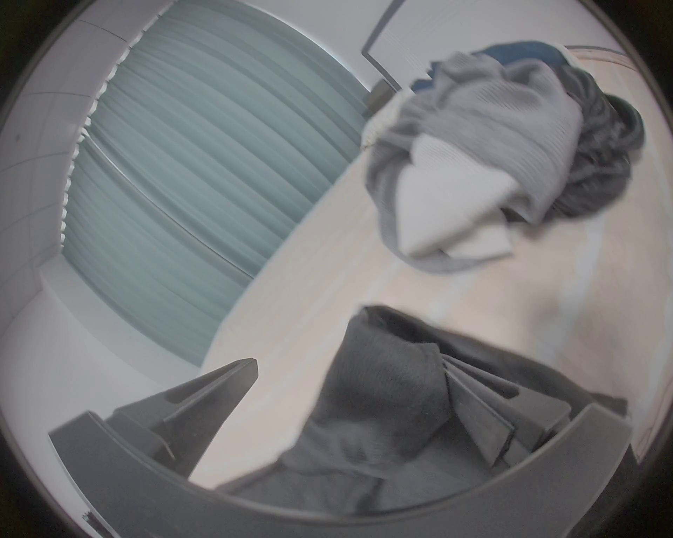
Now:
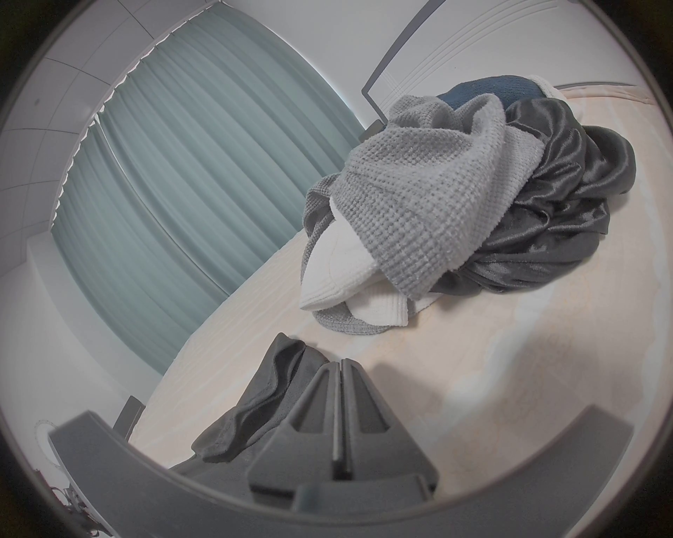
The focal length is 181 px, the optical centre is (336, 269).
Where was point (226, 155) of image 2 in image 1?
[227, 136]
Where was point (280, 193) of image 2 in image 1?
[289, 166]
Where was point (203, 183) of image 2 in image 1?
[209, 168]
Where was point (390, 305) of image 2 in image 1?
[502, 233]
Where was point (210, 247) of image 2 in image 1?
[226, 232]
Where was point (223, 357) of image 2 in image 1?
[277, 332]
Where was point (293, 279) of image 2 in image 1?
[338, 242]
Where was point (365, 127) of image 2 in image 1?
[369, 89]
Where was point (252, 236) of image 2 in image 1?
[267, 215]
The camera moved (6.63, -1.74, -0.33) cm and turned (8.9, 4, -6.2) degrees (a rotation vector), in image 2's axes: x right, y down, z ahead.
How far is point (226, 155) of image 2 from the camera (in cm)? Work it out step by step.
In image 1: (227, 136)
Lens distortion: too large to triangulate
Depth by eye ≈ 103.3 cm
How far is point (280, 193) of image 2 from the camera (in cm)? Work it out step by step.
In image 1: (289, 166)
Lens distortion: too large to triangulate
Depth by eye ≈ 121.1 cm
